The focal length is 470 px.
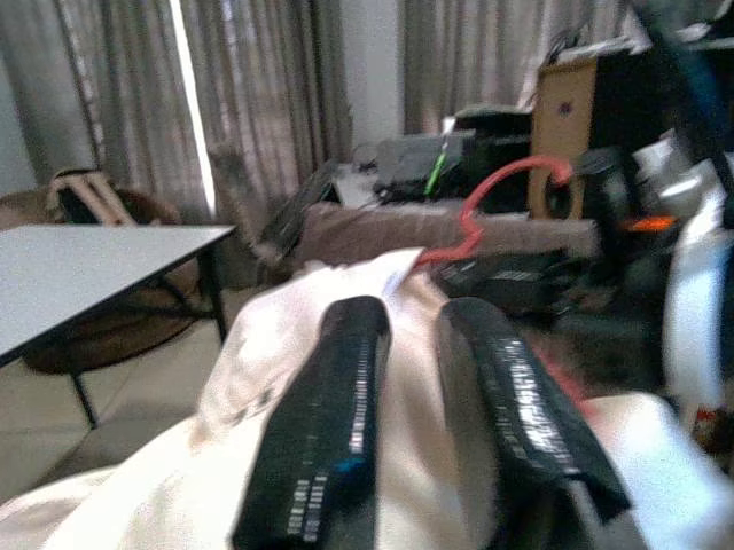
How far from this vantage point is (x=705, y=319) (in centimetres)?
13.2

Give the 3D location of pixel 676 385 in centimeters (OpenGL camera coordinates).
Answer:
(9.2, -3.3, -13.8)

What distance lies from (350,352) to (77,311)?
33.40 inches

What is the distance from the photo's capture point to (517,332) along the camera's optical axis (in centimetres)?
7.7

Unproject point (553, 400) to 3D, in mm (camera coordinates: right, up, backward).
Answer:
(25, -17, -63)

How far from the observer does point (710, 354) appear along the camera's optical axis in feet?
0.431

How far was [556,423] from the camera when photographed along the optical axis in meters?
0.060

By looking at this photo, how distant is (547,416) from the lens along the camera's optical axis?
0.061 metres

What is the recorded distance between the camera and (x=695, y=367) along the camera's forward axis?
0.438 ft

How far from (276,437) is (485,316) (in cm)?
4.2

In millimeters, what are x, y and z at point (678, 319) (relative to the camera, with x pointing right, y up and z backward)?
(91, -12, -135)

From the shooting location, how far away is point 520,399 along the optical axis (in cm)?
6.3

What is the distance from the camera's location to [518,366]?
0.223 ft

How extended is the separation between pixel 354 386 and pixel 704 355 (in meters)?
0.118

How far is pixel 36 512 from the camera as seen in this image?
1.151 feet
